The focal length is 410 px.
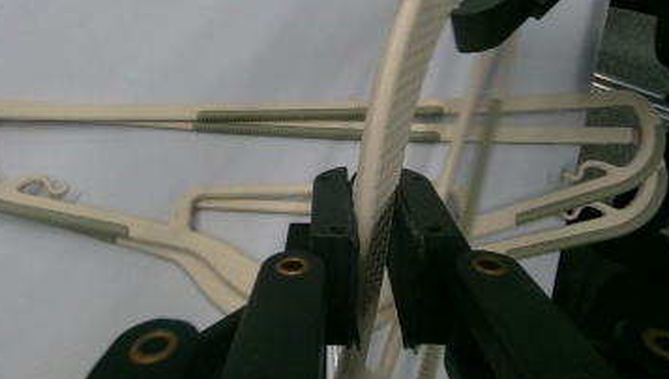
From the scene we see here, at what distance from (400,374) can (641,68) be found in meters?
1.344

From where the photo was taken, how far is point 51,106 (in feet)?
0.796

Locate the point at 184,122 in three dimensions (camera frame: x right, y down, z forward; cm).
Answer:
(-9.1, -4.0, 24.4)

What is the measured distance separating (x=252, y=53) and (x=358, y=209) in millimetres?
222

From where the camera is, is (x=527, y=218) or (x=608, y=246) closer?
(x=527, y=218)

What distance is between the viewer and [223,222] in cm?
21.7

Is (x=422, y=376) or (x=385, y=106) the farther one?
(x=422, y=376)

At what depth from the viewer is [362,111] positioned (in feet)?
0.825

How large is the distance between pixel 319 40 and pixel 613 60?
122.1 centimetres

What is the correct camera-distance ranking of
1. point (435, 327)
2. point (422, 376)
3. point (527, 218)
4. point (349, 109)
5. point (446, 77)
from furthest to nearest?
point (446, 77) → point (349, 109) → point (527, 218) → point (422, 376) → point (435, 327)

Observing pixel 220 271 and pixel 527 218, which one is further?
pixel 527 218

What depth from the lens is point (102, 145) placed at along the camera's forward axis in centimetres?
23.4

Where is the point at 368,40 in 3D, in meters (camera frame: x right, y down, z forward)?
(0.024, -0.106, 0.287)

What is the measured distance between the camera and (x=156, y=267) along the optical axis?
20.3cm

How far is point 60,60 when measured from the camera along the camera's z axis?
26.3 cm

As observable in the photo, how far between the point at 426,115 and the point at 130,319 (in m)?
0.200

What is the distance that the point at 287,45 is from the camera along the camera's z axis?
11.02 inches

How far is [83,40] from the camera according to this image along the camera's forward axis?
0.892ft

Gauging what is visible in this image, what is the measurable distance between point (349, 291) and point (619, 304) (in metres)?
0.323

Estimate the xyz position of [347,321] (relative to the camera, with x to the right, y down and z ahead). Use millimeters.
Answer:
(2, 25, 77)

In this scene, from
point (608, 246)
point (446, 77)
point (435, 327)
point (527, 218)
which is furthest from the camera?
point (608, 246)

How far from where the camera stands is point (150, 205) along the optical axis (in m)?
0.219
